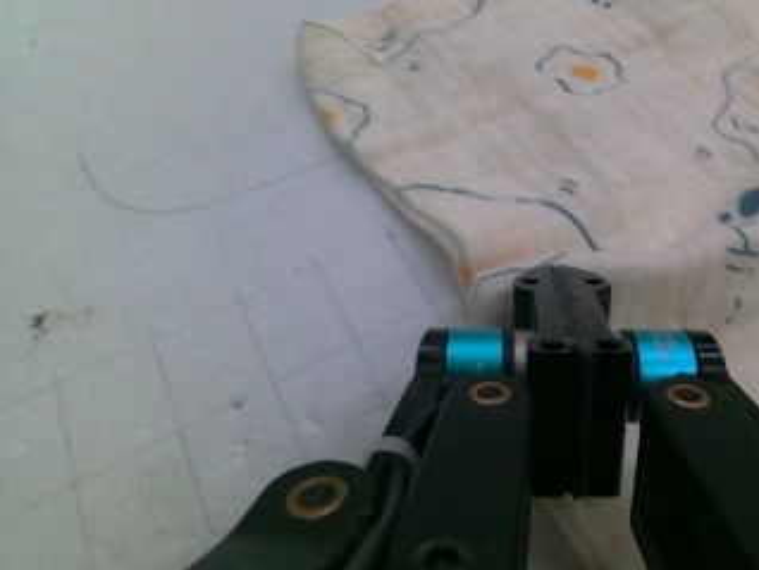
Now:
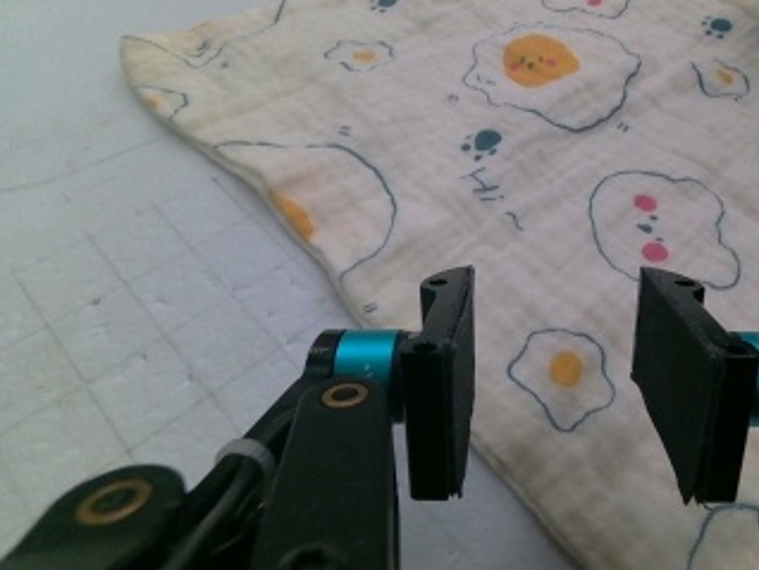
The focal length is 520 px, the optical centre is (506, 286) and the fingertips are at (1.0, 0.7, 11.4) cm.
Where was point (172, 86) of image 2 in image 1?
[351, 93]
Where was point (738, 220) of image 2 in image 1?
out of view
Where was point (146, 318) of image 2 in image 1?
[293, 445]
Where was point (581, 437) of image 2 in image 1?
out of view
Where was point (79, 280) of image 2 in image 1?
[223, 365]
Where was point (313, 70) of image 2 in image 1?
[523, 87]
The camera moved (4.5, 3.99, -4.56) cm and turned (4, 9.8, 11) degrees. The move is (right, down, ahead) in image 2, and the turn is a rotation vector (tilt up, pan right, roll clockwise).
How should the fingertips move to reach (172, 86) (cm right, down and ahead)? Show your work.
Match in image 1: (351, 93)
Lens distortion: small
Without the rotation = (351, 93) rotated by (-4, -9.8, -11) degrees = (220, 164)
Disparity in y = 164 − 86 = 78 px
Pixels from centre = 164 − 286 = -122 px
Depth = (focal length × move down − pixels from centre × move ahead) ÷ disparity = (520 × 3.99 − (-122) × (-4.56)) ÷ 78 = (2074.8 − 556.32) ÷ 78 = 1518.48 ÷ 78 = 19.5 cm
Right of the camera = (x − centre x) × depth ÷ focal length = (172 − 506) × 19.5 ÷ 520 = -12.5 cm
Down from the camera = (y − centre y) × depth ÷ focal length = (86 − 286) × 19.5 ÷ 520 = -7.5 cm
From the fingertips = (right, down, depth) − fingertips = (-12.5, -7.5, 19.5) − (1.0, 0.7, 11.4) = (-13.5, -8.2, 8.1) cm
Is that point where the fingertips would close? no
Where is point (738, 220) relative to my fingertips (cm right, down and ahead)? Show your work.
Match in image 1: out of view, so can't triangulate
Estimated depth ≈ 18.3 cm
Right of the camera = (x − centre x) × depth ÷ focal length = (738 − 506) × 18.3 ÷ 520 = 8.2 cm
Down from the camera = (y − centre y) × depth ÷ focal length = (220 − 286) × 18.3 ÷ 520 = -2.3 cm
From the fingertips = (right, down, depth) − fingertips = (8.2, -2.3, 18.3) − (1.0, 0.7, 11.4) = (7.2, -3.0, 6.9) cm
Is that point where the fingertips would close? no
